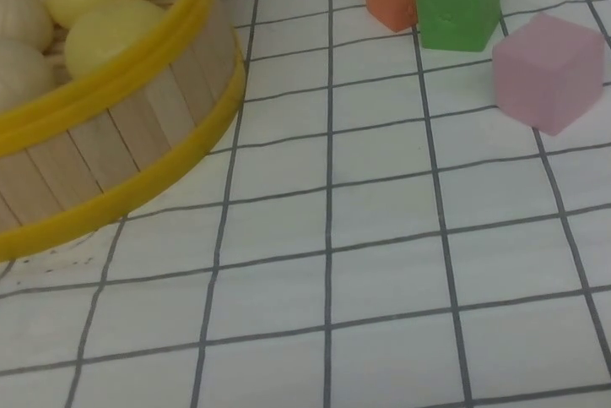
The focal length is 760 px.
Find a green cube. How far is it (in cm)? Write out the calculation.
Position in the image: (459, 11)
Edge pixels: (417, 4), (500, 4)
Span in pixels = 500 - 417 = 83 px
Actual span ≈ 4.4 cm
Distance from the camera = focal length × actual span / span in pixels = 760 × 4.4 / 83 = 40.3 cm
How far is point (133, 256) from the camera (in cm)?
33.7
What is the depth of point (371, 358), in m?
0.28
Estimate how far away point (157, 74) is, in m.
0.34
